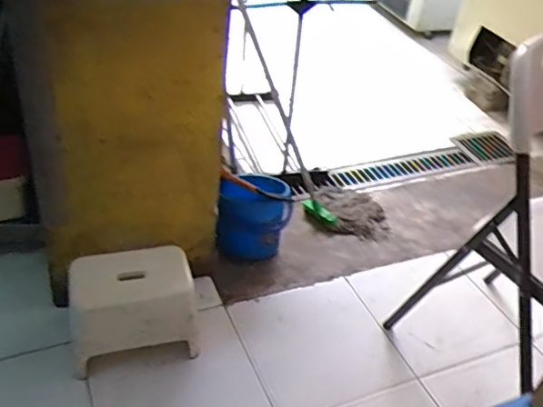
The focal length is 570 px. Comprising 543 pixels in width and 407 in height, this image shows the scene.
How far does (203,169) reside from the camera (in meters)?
1.501

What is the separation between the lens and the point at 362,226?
2145 mm

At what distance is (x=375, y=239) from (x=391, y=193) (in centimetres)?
49.1

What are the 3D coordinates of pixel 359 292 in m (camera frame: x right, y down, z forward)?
(0.284, 0.286, 1.831)

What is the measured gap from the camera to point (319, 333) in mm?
1623

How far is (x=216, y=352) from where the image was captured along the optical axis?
1.535m

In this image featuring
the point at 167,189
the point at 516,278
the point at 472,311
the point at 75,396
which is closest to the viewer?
the point at 516,278

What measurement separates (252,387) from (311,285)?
42.2 cm

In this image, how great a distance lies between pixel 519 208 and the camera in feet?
3.900

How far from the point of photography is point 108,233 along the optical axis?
1650 mm

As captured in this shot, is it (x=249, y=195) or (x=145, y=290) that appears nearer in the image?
(x=145, y=290)

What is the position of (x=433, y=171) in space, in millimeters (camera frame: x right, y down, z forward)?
(774, -154, 2717)

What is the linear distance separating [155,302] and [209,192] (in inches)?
13.64

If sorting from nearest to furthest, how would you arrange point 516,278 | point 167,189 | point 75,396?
point 516,278
point 75,396
point 167,189

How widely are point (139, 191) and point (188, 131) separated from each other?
0.289m

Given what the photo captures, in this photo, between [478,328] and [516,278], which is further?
[478,328]

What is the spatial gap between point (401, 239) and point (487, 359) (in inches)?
22.74

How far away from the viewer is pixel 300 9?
6.629 feet

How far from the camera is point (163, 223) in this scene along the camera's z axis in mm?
1650

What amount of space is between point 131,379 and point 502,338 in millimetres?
1136

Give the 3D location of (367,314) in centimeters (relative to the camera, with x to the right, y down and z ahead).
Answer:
(28.4, 33.1, 168.8)

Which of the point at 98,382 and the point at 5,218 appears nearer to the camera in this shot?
the point at 98,382

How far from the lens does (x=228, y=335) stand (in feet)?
5.187
